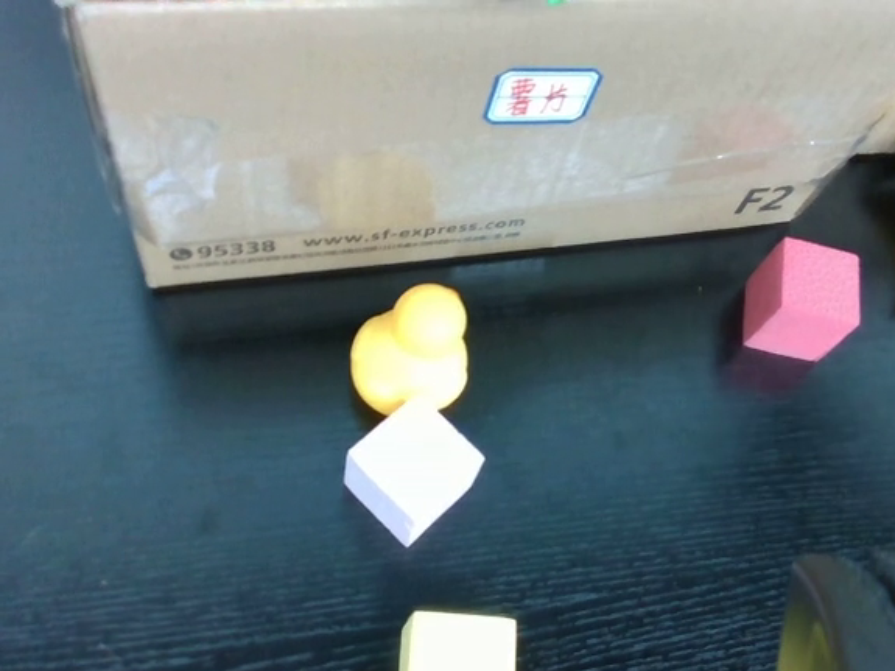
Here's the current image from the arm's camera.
What width must the gripper clear to close on the pink cube located at [803, 291]?
~2.1 in
Range to the yellow cube located at [458, 657]?
~12.5 in
